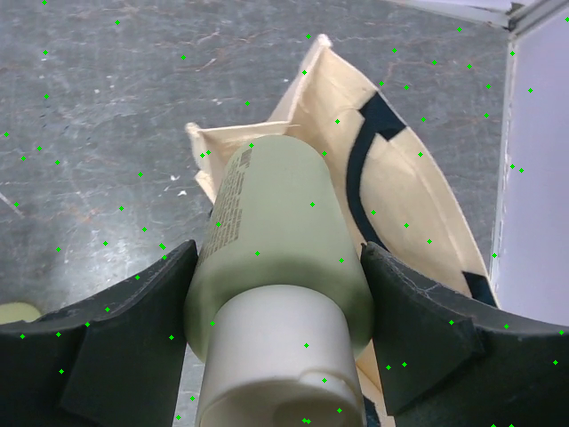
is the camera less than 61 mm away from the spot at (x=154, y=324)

nope

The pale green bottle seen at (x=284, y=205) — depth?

132 mm or so.

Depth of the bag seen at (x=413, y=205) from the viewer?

Somewhere near 336 mm.

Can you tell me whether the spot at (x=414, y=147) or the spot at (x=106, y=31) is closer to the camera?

The spot at (x=414, y=147) is the nearer one.

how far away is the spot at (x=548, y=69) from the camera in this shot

547 mm, roughly.

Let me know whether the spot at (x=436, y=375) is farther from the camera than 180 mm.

nope

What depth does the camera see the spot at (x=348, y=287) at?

Depth: 110 mm.

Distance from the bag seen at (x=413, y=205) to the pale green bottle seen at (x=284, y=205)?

About 240 mm apart.

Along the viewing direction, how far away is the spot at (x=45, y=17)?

The depth is 472 mm.

